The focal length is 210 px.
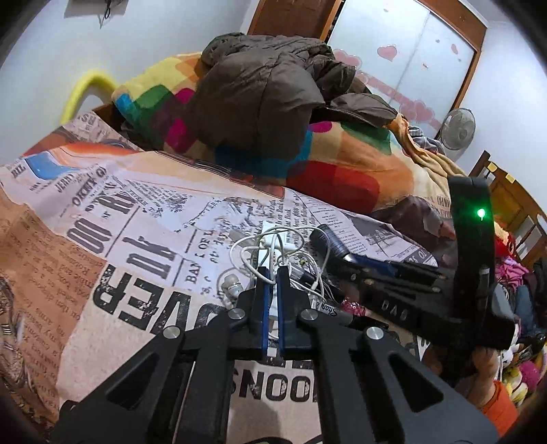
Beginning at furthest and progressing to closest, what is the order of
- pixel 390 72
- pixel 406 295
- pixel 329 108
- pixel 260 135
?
pixel 390 72
pixel 329 108
pixel 260 135
pixel 406 295

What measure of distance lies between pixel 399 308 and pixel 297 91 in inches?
9.97

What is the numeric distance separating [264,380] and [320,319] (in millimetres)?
94

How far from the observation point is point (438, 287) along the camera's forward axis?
0.111m

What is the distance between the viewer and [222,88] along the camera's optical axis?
0.236m

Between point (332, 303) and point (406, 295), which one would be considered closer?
point (406, 295)

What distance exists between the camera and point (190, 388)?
0.136 feet

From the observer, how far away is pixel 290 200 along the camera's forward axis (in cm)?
27.7

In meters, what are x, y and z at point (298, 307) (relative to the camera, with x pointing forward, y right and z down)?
(0.084, 0.010, 0.037)

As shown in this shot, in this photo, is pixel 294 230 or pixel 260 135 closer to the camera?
pixel 294 230

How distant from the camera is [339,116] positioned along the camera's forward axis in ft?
1.222

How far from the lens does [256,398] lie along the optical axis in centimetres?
10.8

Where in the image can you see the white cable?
(274, 244)

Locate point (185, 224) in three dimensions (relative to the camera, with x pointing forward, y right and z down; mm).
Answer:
(202, -91, 4)

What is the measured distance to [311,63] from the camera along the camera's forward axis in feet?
1.091

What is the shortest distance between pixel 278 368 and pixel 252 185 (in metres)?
0.218

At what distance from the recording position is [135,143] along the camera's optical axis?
423 mm

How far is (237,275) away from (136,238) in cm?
10.5
